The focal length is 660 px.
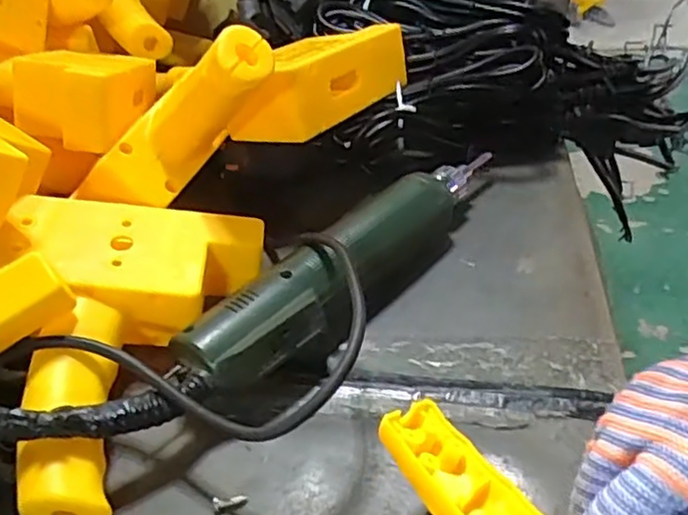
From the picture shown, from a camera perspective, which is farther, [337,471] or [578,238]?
[578,238]

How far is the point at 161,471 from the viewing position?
0.278 metres

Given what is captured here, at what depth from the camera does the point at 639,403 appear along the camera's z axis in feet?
0.540

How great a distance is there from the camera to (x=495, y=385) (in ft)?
1.000

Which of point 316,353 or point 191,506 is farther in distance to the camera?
point 316,353

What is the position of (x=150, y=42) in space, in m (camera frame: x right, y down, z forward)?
(-0.139, -0.155, 0.473)

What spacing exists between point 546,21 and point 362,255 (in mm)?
272

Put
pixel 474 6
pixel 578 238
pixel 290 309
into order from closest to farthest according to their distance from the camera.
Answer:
pixel 290 309
pixel 578 238
pixel 474 6

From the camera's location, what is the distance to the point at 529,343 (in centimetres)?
32.5

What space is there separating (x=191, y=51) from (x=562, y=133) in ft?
1.097

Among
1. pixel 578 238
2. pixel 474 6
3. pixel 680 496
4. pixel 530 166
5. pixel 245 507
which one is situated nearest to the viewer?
pixel 680 496

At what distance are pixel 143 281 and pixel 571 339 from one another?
0.686ft

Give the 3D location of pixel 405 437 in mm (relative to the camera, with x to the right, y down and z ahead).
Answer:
(20, 60, 220)

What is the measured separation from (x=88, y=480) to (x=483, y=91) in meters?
0.340

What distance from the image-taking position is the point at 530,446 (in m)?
0.278

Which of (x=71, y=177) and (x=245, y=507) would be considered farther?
(x=71, y=177)

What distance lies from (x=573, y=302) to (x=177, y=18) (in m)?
0.445

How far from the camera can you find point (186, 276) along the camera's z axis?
31.2cm

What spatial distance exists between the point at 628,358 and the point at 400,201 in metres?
1.200

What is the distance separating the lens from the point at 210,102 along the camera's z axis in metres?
0.320

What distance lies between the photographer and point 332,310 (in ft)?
1.060

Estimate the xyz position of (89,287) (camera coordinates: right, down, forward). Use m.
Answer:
(-0.116, 0.014, 0.300)

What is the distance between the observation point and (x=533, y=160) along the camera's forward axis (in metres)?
0.466
